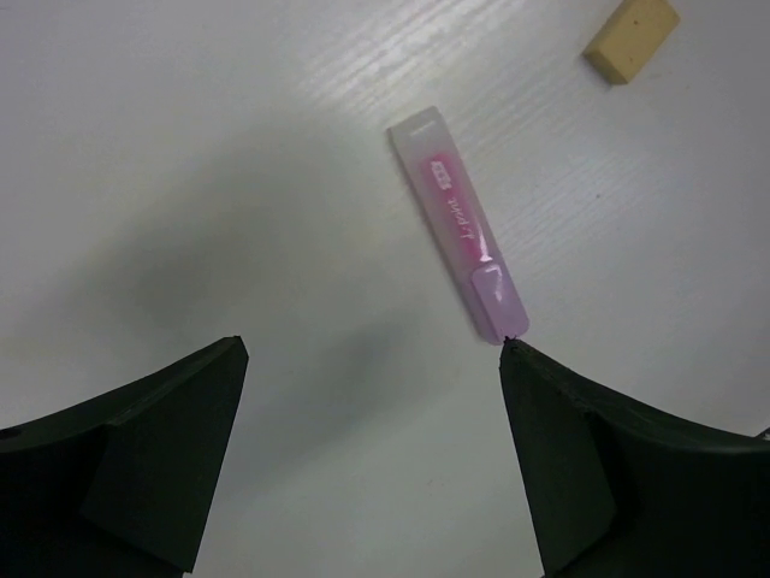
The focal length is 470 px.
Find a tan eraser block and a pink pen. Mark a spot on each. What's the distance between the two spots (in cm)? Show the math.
Tan eraser block: at (640, 24), depth ≈ 19.6 cm
Pink pen: at (424, 143), depth ≈ 20.6 cm
Gap in the image plane ≈ 10.2 cm
Depth gap = 20.6 - 19.6 = 1.0 cm
Total distance = √(gap in the image plane² + depth gap²) = √(10.2² + 1.0²) = 10.2 cm
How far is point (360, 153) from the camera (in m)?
0.206
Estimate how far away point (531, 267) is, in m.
0.234
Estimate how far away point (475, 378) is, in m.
0.250
